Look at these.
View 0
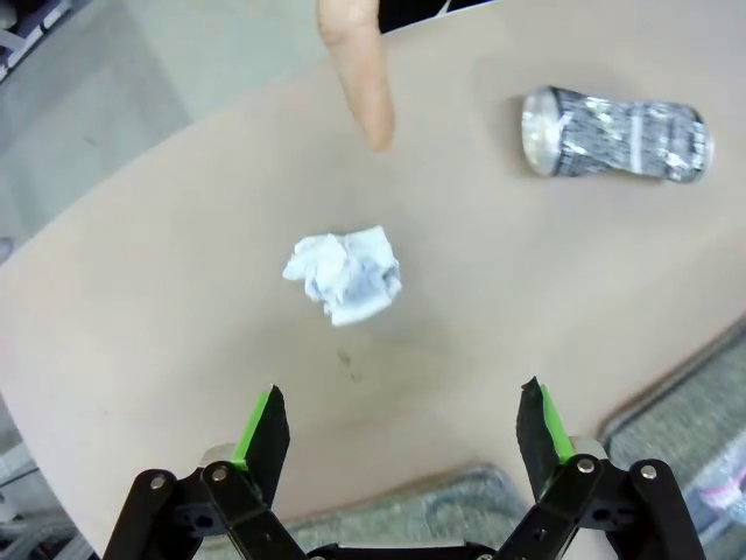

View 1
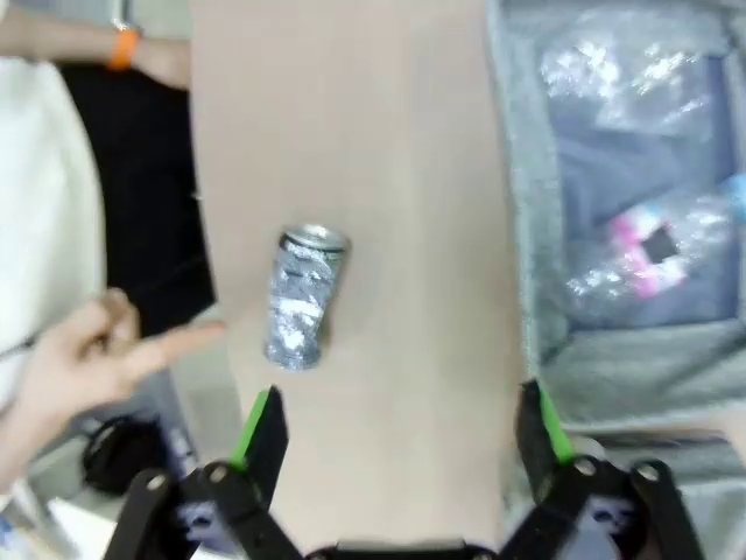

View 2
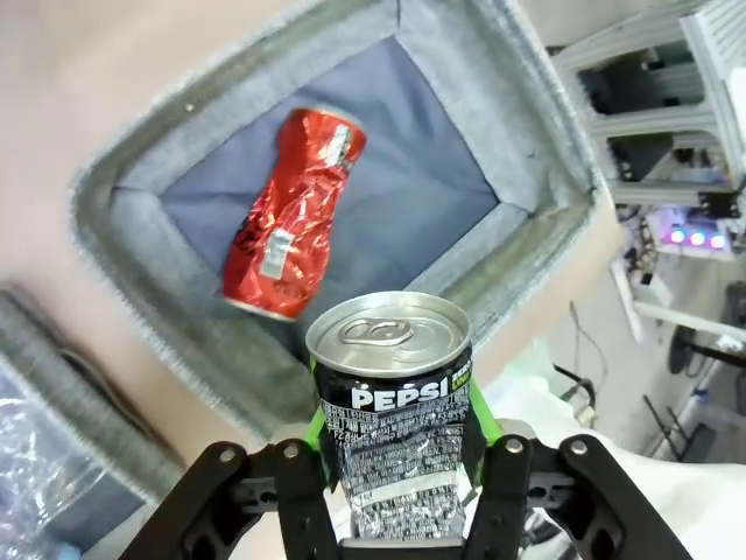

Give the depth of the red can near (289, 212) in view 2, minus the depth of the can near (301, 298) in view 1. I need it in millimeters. -81 millimetres.
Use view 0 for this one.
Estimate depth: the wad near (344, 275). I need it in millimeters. Roughly 223 millimetres.
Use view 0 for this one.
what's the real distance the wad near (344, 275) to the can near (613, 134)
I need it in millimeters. Roughly 162 millimetres.
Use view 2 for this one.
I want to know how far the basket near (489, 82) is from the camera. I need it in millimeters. Roughly 292 millimetres.
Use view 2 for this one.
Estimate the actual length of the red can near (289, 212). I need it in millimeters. Roughly 120 millimetres.
